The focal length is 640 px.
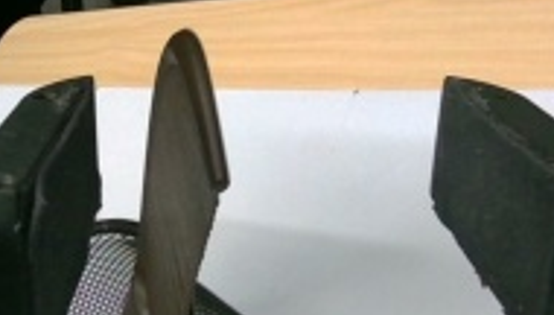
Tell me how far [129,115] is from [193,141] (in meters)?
0.31

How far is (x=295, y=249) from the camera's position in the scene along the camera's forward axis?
0.31m

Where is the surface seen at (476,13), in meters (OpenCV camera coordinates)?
(0.111, -0.082, 0.362)

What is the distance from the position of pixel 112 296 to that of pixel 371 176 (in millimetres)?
134

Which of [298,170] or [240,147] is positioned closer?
[298,170]

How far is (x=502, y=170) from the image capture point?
0.282ft

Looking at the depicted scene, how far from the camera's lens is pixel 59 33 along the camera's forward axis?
1.790ft

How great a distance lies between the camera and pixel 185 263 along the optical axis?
125 millimetres

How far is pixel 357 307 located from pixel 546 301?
204mm

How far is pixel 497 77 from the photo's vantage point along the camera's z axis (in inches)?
13.21

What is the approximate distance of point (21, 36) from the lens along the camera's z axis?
0.57 meters

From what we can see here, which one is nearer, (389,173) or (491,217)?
(491,217)

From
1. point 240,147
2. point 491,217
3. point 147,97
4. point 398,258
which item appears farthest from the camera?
point 147,97

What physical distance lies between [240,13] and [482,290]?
0.27m

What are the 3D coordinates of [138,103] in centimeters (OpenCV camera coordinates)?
(-9.2, -3.6, 41.2)

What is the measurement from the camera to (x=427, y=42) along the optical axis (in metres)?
0.37

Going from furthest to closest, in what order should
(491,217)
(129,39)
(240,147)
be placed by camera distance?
1. (129,39)
2. (240,147)
3. (491,217)

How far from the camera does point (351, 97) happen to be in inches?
13.35

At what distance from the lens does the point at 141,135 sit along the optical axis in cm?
39.4

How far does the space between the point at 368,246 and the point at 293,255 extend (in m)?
0.04

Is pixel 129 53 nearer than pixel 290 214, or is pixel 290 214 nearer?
pixel 290 214

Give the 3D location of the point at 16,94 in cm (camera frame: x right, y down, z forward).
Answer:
(-20.7, -4.9, 48.2)

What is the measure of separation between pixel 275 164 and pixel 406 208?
0.248 ft
